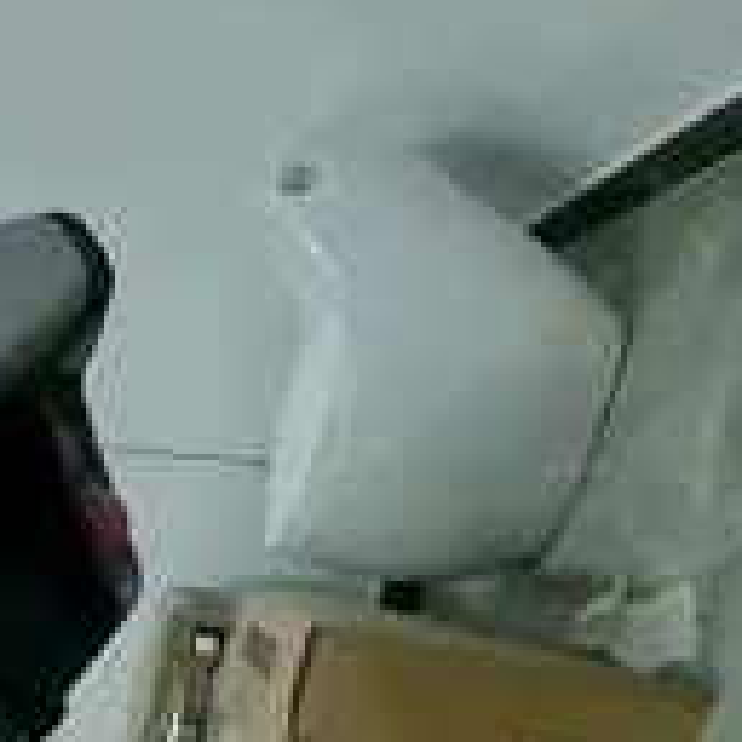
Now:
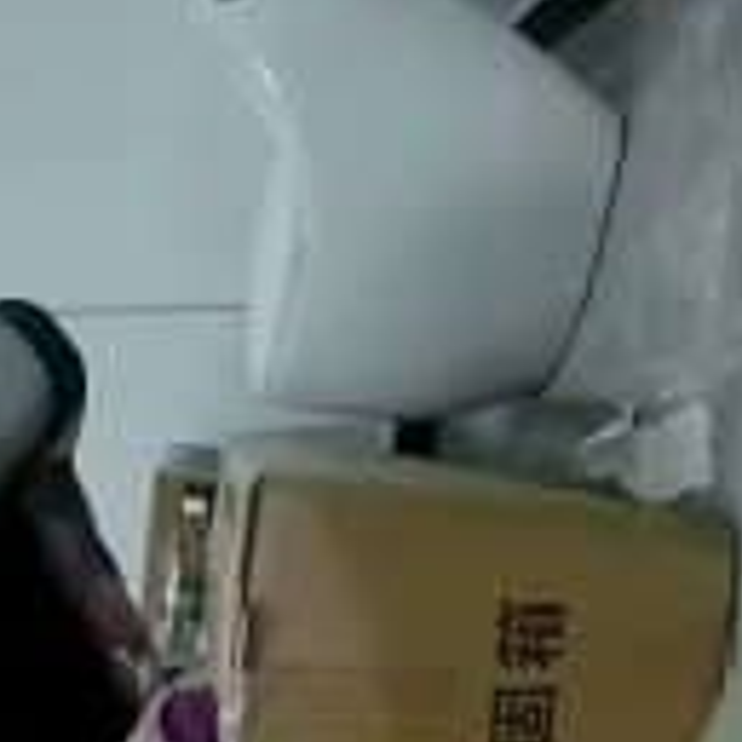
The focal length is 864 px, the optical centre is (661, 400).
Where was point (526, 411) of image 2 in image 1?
[516, 580]
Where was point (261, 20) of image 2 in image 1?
[320, 211]
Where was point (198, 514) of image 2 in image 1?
[208, 654]
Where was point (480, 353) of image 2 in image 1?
[482, 526]
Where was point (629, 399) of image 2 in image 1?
[621, 577]
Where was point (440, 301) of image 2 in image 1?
[453, 478]
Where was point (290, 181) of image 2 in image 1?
[332, 358]
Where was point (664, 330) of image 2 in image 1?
[656, 517]
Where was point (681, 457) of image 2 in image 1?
[669, 631]
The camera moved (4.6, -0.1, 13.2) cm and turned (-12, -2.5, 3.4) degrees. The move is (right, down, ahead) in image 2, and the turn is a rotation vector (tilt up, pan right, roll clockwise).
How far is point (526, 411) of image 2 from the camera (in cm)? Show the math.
In image 1: (516, 580)
Lens distortion: small
Without the rotation = (516, 580) rotated by (12, 2.5, -3.4) degrees = (563, 403)
Parallax in x = 563 - 526 = 37 px
Pixels from centre = 563 - 661 = -98 px
Depth = (focal length × move right - pixels from centre × move ahead) / parallax = (864 × 4.6 - (-98) × 13.2) / 37 = (3974.4 - (-1293.6)) / 37 = 5268 / 37 = 142.4 cm
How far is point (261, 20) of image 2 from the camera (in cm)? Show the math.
In image 1: (320, 211)
Lens distortion: too large to triangulate
Depth by eye ≈ 96.0 cm
